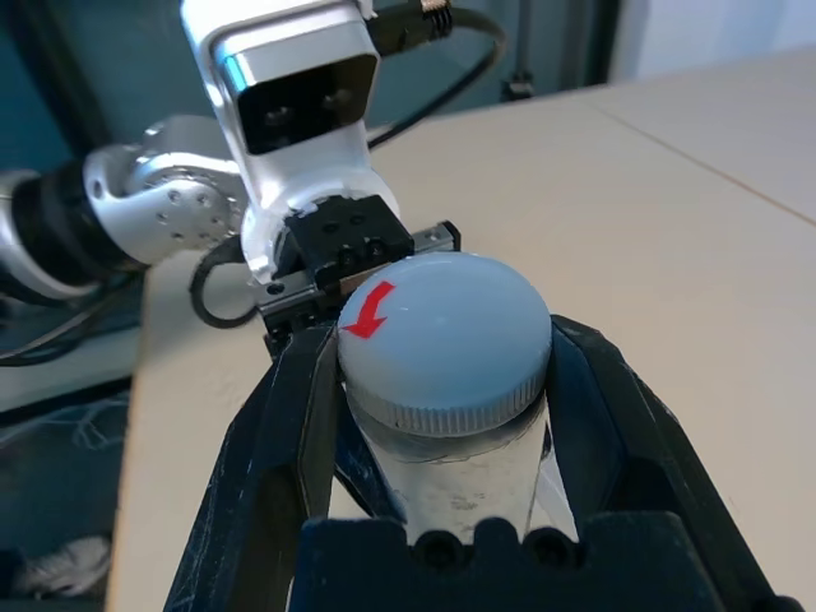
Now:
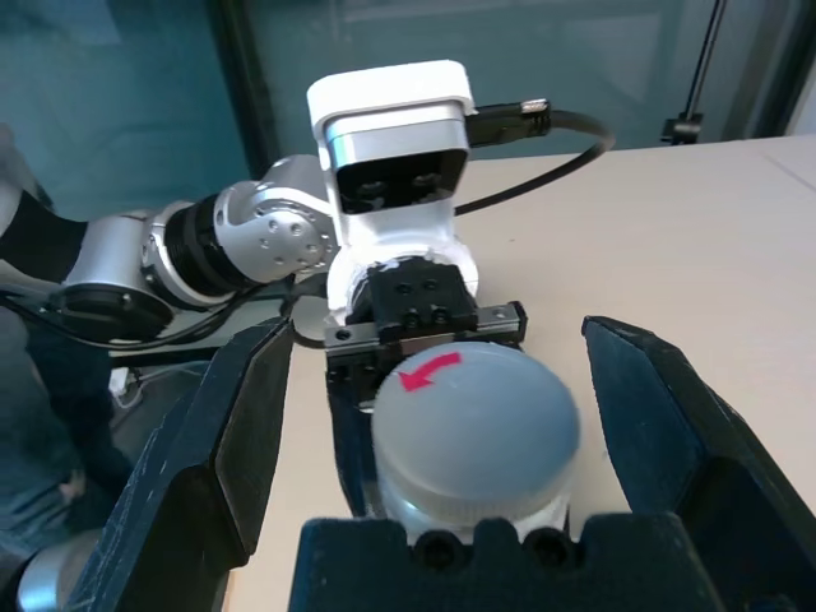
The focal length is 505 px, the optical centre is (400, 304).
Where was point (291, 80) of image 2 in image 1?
[117, 80]
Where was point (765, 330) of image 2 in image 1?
[617, 248]
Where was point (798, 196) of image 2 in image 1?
[621, 133]
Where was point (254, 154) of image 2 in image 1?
hidden
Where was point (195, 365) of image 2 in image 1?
[66, 413]
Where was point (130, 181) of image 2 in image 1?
out of view
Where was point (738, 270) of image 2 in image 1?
[586, 202]
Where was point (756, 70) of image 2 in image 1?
[569, 35]
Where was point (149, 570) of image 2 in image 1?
on the gripper
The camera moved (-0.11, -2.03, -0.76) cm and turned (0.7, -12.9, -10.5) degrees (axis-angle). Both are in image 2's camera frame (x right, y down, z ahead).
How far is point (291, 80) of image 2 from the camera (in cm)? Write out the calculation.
In image 1: (117, 80)
Lens distortion: small
Without the rotation = (117, 80) rotated by (-0.7, 12.9, 10.5) degrees = (292, 72)
Parallax in y = 72 - 80 = -8 px, too small to triangulate
Estimated depth ≈ 121.0 cm
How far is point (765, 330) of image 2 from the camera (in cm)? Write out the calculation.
In image 1: (617, 248)
Lens distortion: small
Without the rotation = (617, 248) rotated by (-0.7, 12.9, 10.5) degrees = (775, 304)
Parallax in y = 304 - 330 = -26 px
Pixels from centre = 304 - 304 = 0 px
Depth = (focal length · move down - pixels from centre · move ahead) / parallax = (505 · (-2.03) - 0 · (-0.76)) / (-26) = (-1025.15 - 0) / (-26) = -1025.15 / (-26) = 39.4 cm
